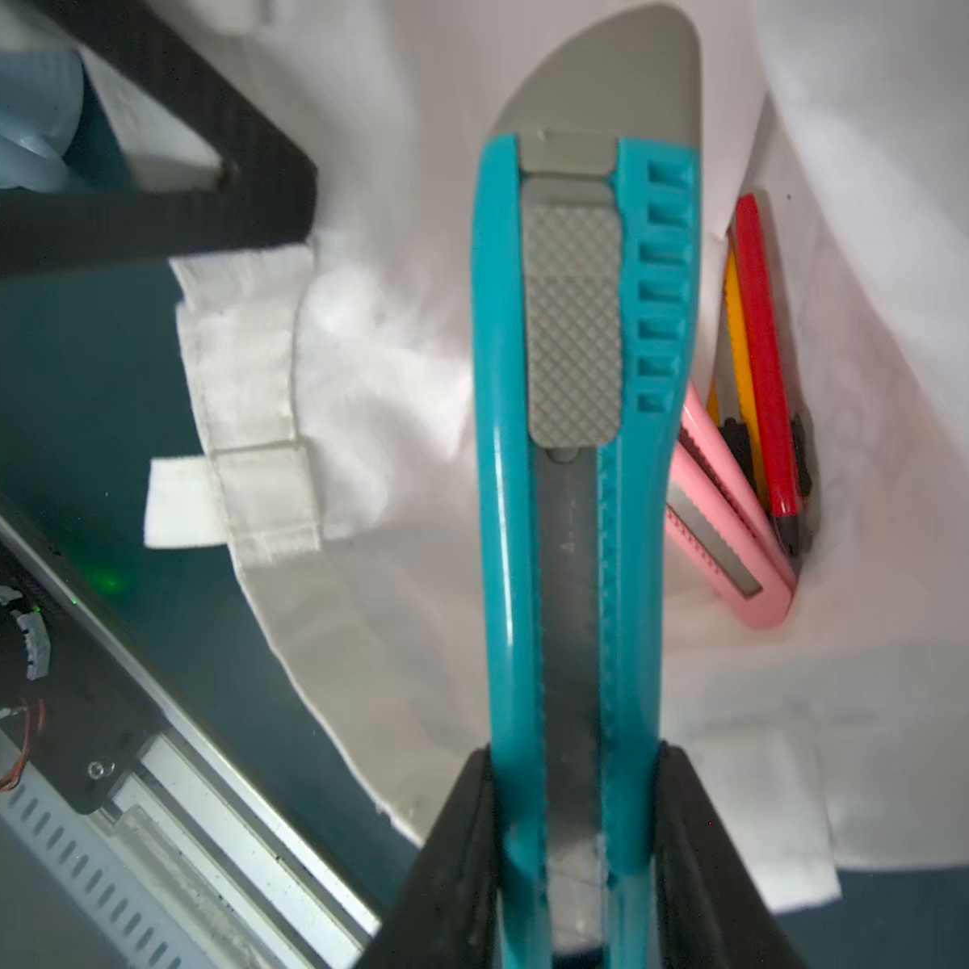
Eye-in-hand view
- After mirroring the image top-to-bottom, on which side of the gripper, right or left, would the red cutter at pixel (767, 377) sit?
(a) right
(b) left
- (a)
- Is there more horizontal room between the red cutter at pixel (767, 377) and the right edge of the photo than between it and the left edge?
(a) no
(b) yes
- (a)
